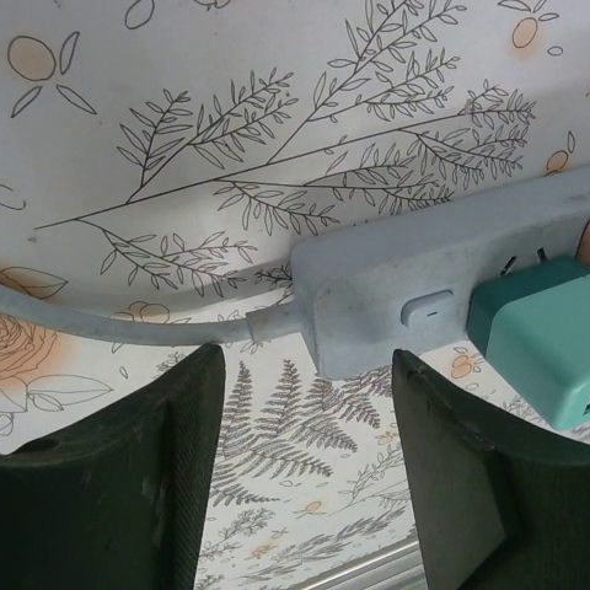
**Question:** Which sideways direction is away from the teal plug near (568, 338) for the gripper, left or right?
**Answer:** left

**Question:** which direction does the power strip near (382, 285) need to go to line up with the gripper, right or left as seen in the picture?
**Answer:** left

